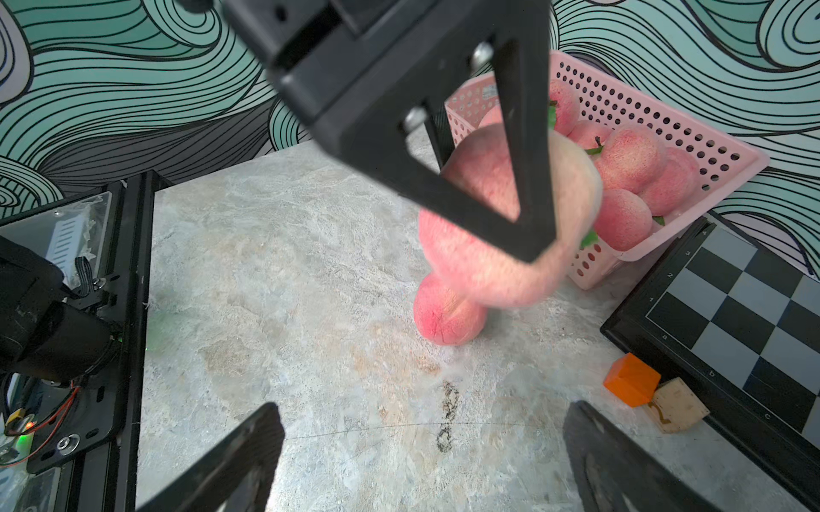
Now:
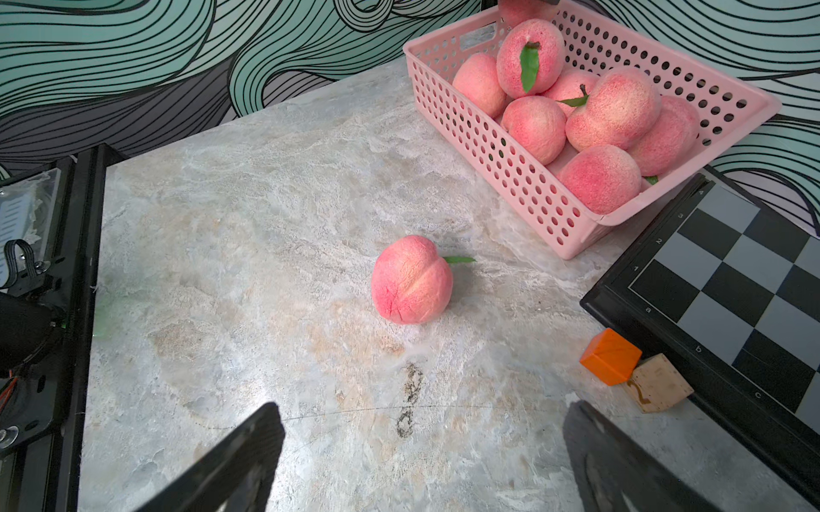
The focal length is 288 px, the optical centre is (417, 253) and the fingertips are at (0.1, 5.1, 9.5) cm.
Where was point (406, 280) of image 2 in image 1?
[450, 304]
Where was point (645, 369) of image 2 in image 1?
[664, 391]
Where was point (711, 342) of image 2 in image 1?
[723, 367]
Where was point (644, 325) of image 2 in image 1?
[661, 351]
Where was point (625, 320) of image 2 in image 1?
[644, 346]
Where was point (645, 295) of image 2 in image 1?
[661, 323]
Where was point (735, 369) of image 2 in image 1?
[746, 393]
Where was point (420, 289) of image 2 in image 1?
[462, 312]
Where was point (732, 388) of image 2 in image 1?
[744, 409]
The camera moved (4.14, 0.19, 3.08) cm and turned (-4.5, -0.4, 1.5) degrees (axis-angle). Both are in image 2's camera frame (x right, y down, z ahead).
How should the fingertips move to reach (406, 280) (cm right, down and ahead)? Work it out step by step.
In image 1: (450, 304)
Lens distortion: small
Corrected for the turn = (450, 304) rotated by (4.5, 0.4, -1.5) degrees = (453, 280)
Disparity in x = 453 - 406 = 47 px
Pixels from centre = 453 - 417 = 36 px
Depth = (focal length * move right - pixels from centre * move ahead) / disparity = (288 * 4.14 - 36 * 3.08) / 47 = (1192.32 - 110.88) / 47 = 1081.44 / 47 = 23.0 cm
Right of the camera ≈ -0.8 cm
Down from the camera ≈ 2.0 cm
Offset = (right, down, depth) - fingertips = (-0.8, 2.0, 23.0) - (0.1, 5.1, 9.5) = (-0.9, -3.1, 13.5) cm
If I closed now, would that point be between the fingertips? no
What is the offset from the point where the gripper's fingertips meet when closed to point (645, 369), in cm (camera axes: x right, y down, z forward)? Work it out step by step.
In image 1: (664, 391)
Lens distortion: small, but non-square pixels can throw off triangulation
Depth by eye ≈ 22.7 cm
Right of the camera ≈ 18.0 cm
Down from the camera ≈ 8.6 cm
Offset = (right, down, depth) - fingertips = (18.0, 8.6, 22.7) - (0.1, 5.1, 9.5) = (17.9, 3.5, 13.2) cm
If I closed now, would that point be between the fingertips? no
